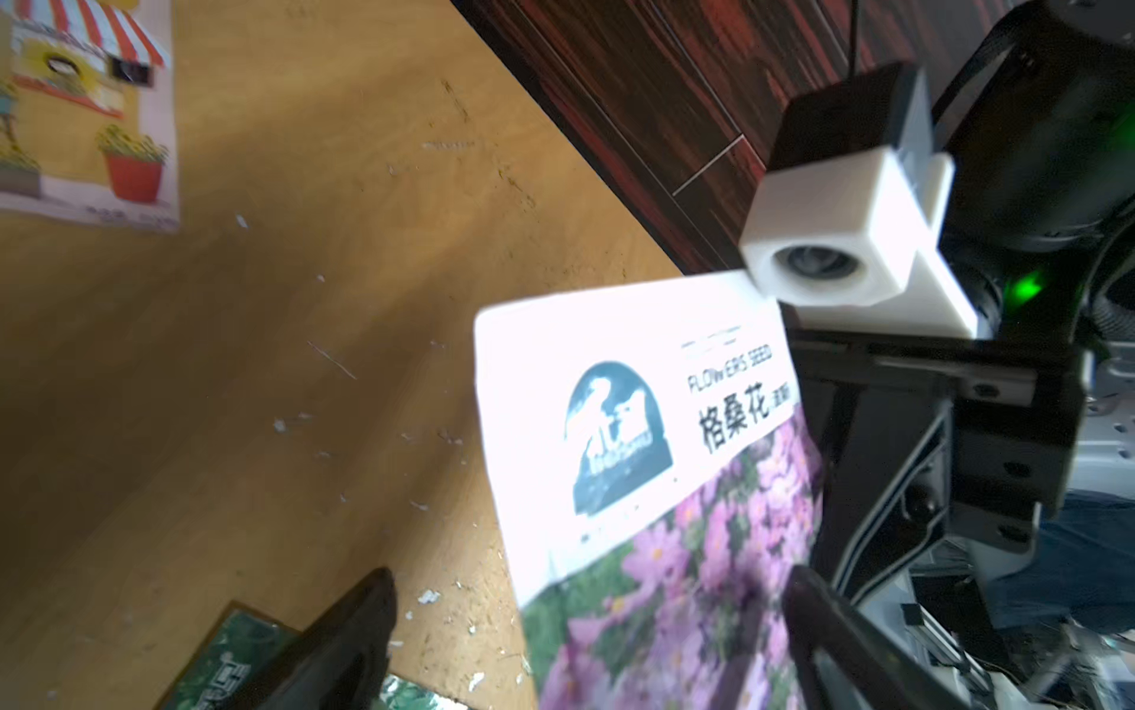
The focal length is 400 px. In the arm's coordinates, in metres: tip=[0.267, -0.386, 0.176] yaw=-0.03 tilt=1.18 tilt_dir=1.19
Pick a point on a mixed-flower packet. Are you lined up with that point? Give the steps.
Mixed-flower packet: at (652, 457)
Going straight down, the gripper lands at: (582, 585)
Offset right in the picture ≈ -0.008 m, ignoring height (the point only appears right of the landing spot because of the viewpoint)
Offset up in the picture ≈ 0.019 m
Picture right, in the arm's axes = (cos(yaw), sin(yaw)) = (cos(-0.03), sin(-0.03)) = (1.000, -0.030)
Picture up, in the arm's axes = (-sin(yaw), cos(yaw)) = (0.030, 1.000)
Move = offset right × picture right + offset up × picture up = -0.008 × (1.000, -0.030) + 0.019 × (0.030, 1.000) = (-0.007, 0.019) m
Target = tip + move = (0.267, -0.386) + (-0.007, 0.019) = (0.260, -0.367) m
Distance to move = √((-0.007)² + 0.019²) = 0.02025 m
Lined up (within 0.02 m)? 0.02025 ≥ 0.02, so no
